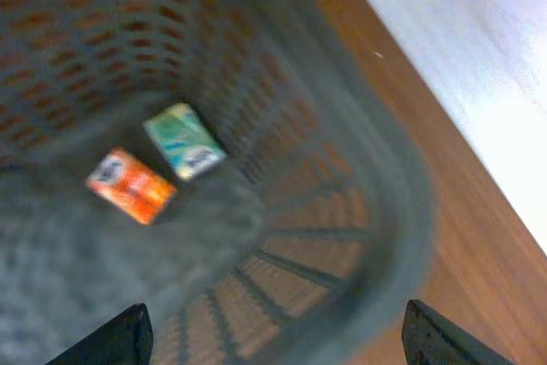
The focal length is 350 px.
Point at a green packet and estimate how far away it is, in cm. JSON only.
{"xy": [188, 147], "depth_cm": 38.7}
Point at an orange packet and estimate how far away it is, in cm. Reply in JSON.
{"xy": [125, 183], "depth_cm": 36.8}
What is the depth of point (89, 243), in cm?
38.0
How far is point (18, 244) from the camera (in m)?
0.366
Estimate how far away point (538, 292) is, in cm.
53.7
